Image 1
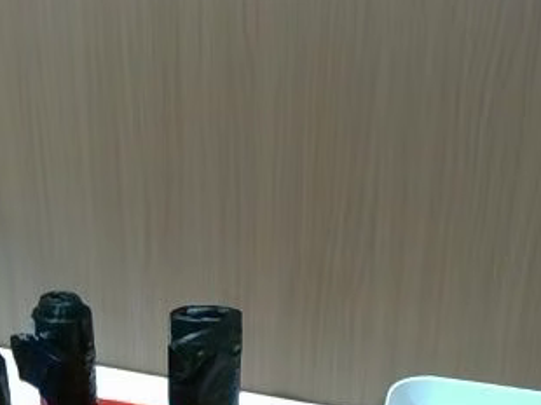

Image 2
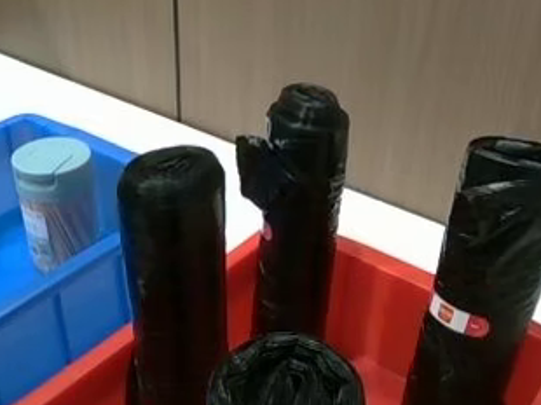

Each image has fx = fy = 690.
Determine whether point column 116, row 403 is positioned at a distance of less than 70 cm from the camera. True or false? True.
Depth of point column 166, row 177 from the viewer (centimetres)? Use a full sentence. The camera is separated from point column 166, row 177 by 25.1 cm.
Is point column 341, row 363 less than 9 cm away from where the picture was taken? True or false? False.
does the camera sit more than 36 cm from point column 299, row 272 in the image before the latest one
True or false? True.
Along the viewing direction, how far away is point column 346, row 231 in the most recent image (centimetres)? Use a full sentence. Judging by eye, point column 346, row 231 in the most recent image is 52.6 cm from the camera.
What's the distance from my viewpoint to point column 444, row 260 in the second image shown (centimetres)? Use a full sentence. Point column 444, row 260 in the second image shown appears at a camera distance of 30.0 cm.
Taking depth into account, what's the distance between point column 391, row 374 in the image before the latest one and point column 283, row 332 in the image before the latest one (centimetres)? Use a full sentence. Taking depth into account, point column 391, row 374 in the image before the latest one and point column 283, row 332 in the image before the latest one are 10.2 cm apart.
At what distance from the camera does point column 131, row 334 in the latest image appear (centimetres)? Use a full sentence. The distance between the lens and point column 131, row 334 in the latest image is 31.4 cm.
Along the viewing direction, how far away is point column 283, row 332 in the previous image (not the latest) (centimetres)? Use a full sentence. The estimated depth of point column 283, row 332 in the previous image (not the latest) from the camera is 62.1 cm.
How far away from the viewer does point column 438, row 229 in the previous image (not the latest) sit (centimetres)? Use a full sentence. From where the picture was taken, point column 438, row 229 in the previous image (not the latest) is about 56.0 cm away.
